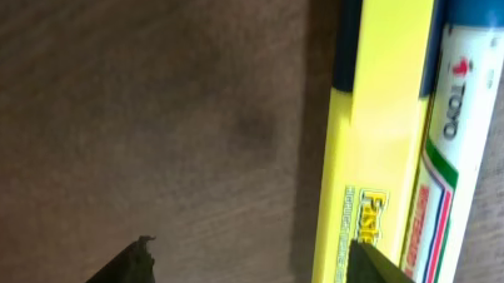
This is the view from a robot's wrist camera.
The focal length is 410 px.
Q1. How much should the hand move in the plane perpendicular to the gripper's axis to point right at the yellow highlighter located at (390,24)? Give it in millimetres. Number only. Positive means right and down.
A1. [31, -51]

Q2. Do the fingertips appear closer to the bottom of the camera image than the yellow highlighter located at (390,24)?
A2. yes

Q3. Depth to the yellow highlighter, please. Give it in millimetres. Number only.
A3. 92

